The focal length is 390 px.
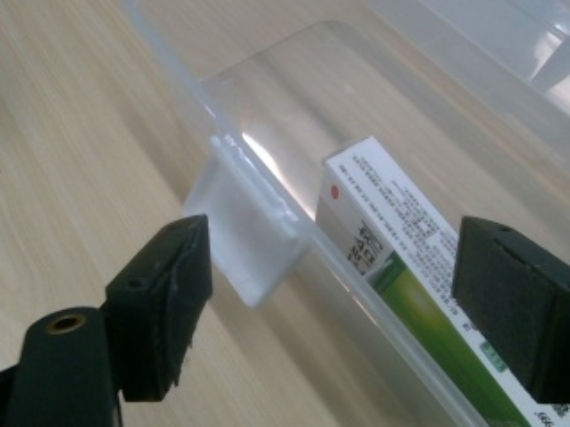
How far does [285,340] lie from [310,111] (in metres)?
0.177

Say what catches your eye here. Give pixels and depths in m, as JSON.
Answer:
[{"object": "green-and-white box", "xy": [401, 267], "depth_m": 0.158}]

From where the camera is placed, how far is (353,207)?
17.3cm

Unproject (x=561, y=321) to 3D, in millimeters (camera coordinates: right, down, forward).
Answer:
(49, 19, 66)

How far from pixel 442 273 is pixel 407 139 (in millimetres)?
168

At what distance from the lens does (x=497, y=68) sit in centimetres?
32.8

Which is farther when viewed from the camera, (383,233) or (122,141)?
(122,141)

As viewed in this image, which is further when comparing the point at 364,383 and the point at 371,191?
the point at 364,383

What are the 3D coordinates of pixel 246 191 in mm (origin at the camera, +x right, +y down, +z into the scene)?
(-16, -10, 168)

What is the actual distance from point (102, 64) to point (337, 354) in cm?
29.9

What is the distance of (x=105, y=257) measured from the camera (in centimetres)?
25.9

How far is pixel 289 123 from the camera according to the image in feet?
0.998

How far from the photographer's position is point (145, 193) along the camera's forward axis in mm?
279

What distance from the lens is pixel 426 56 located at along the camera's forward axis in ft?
1.097

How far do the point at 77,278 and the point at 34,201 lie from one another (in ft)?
0.230

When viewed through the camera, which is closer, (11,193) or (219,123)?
(219,123)

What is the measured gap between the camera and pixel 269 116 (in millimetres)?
307

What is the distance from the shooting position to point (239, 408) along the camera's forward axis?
220 mm
